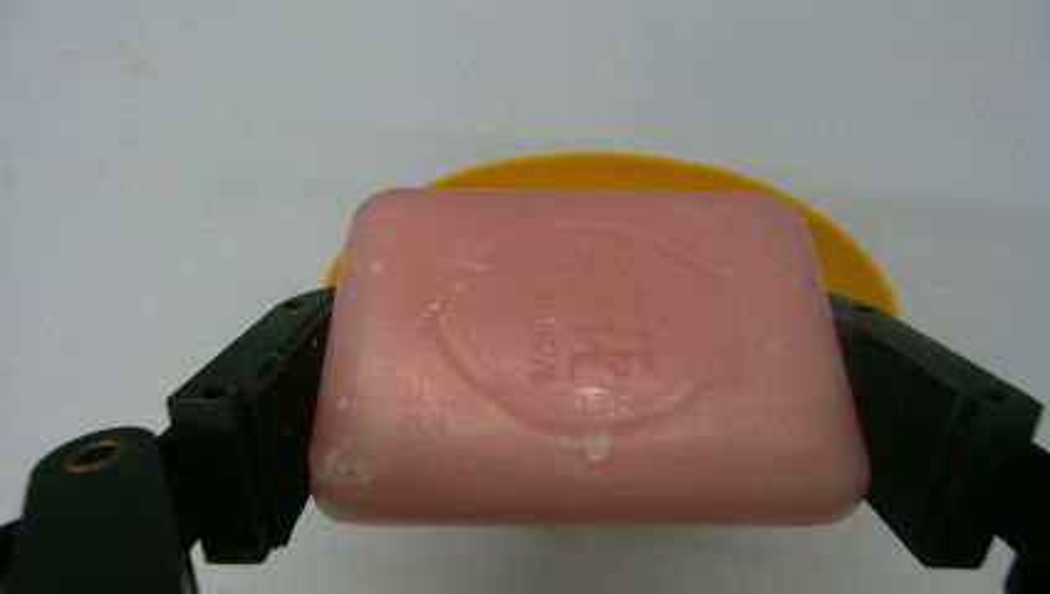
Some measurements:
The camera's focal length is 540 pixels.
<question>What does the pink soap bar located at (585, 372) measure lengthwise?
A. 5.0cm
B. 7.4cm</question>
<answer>B</answer>
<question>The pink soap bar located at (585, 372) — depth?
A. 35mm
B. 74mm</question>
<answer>B</answer>
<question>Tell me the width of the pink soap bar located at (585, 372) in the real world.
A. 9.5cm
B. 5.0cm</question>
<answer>B</answer>
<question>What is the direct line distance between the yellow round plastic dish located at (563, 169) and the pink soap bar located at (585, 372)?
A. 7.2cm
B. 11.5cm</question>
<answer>A</answer>
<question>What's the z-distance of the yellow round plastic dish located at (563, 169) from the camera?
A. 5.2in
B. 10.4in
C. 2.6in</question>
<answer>A</answer>
